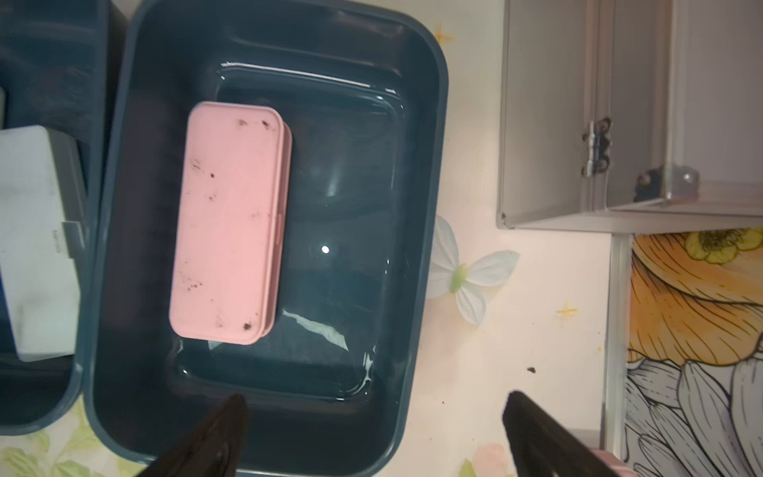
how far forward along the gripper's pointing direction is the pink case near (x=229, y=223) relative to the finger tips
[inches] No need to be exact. 6in
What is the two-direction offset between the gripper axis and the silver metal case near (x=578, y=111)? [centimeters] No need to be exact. 13cm right, 8cm up
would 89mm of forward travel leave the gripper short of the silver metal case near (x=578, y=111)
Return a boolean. true
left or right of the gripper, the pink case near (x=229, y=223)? left
